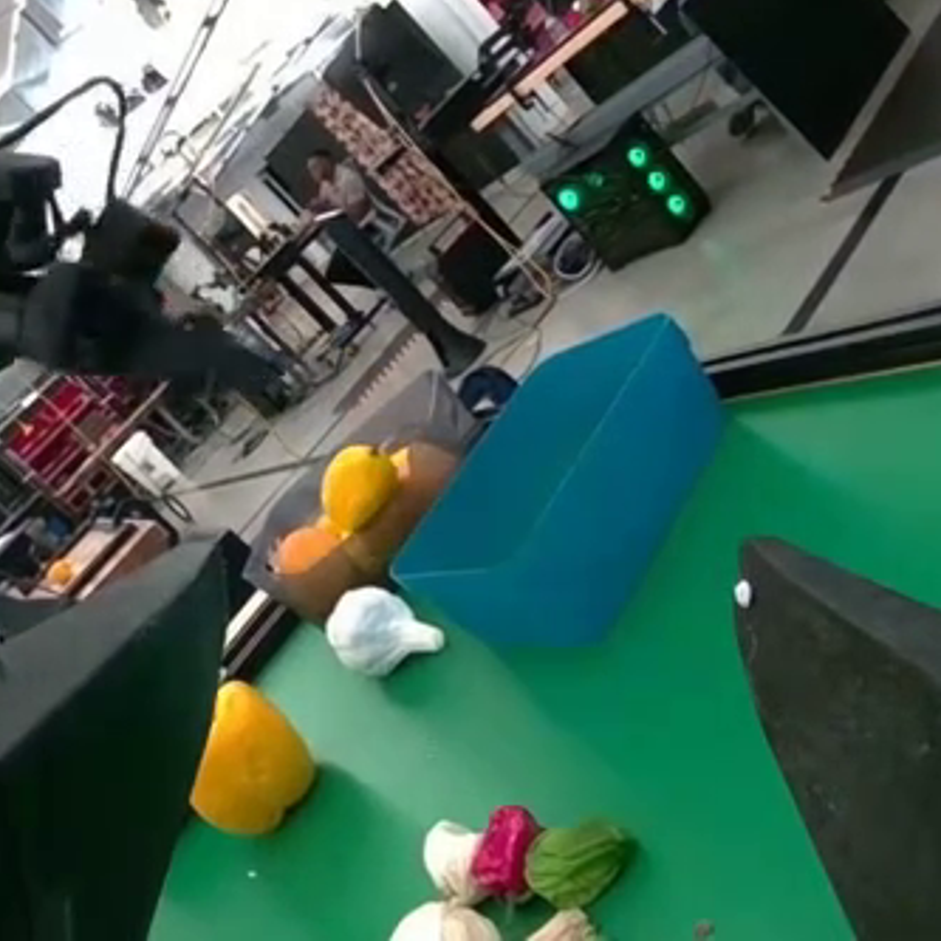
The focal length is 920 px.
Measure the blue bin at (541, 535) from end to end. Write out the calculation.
Physical size ≈ 19.5 cm
Endpoints: (475, 633), (683, 333)
Apparent size = √((683 − 475)² + (633 − 333)²) = 365 px
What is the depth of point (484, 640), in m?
0.515
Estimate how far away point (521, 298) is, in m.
4.229
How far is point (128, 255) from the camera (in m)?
0.564
